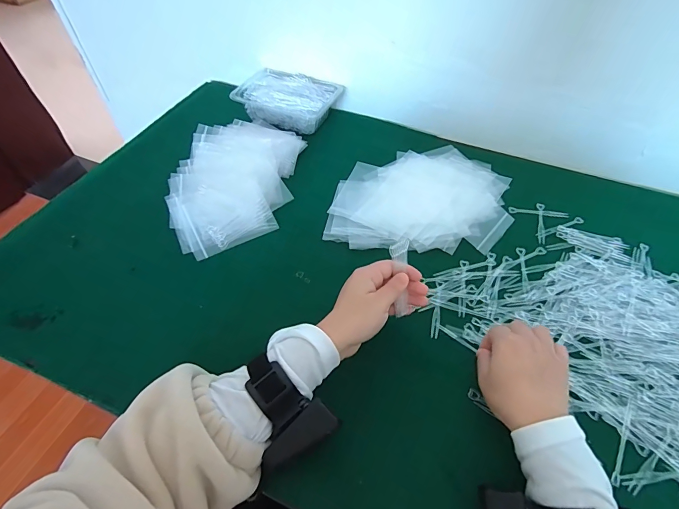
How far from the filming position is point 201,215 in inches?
20.14

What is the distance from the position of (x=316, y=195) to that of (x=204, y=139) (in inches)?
7.66

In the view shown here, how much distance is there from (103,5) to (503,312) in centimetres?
101.8

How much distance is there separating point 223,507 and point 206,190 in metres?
0.387

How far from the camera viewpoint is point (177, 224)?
0.498 m

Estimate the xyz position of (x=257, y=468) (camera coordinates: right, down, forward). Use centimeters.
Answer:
(-7.0, 18.4, 31.4)

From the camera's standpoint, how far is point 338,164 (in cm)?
61.5

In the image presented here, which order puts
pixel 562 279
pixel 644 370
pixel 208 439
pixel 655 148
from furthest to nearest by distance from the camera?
1. pixel 655 148
2. pixel 562 279
3. pixel 644 370
4. pixel 208 439

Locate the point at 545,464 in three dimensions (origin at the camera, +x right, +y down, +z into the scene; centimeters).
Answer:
(16.3, 16.6, 29.0)

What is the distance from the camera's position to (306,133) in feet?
2.133

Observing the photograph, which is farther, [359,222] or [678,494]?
[359,222]

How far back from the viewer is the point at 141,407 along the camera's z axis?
308mm

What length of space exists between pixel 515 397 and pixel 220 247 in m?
0.389

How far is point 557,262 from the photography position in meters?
0.489

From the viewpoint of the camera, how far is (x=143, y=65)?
92.6 centimetres

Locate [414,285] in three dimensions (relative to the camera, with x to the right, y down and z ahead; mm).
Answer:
(83, 35, 410)

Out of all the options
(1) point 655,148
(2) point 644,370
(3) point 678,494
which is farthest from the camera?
(1) point 655,148

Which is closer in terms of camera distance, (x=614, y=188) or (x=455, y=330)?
(x=455, y=330)

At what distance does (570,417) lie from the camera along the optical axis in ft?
1.028

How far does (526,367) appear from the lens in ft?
1.090

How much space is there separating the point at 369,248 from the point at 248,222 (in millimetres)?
176

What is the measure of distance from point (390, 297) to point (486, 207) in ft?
0.818

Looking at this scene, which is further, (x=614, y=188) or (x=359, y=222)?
(x=614, y=188)
